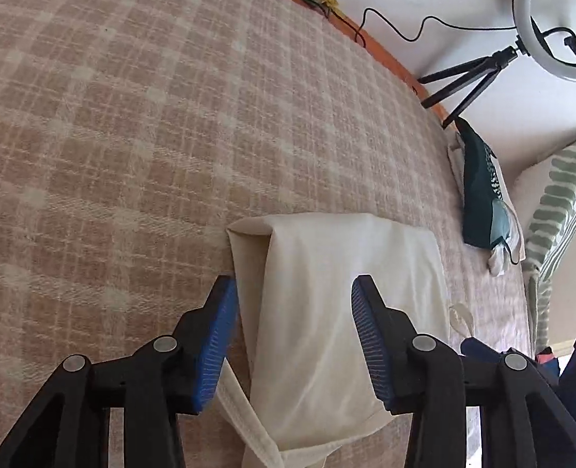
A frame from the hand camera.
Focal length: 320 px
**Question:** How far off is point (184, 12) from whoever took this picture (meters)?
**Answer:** Close to 0.189 m.

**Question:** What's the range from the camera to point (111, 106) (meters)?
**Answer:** Maybe 0.141 m.

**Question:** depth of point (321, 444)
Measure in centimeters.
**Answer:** Approximately 14.7 cm.

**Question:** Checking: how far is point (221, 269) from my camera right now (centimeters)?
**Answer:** Estimated at 16.1 cm.

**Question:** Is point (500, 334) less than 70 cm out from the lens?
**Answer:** yes

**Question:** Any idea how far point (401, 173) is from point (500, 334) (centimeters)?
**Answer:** Around 36.3 cm, point to point.

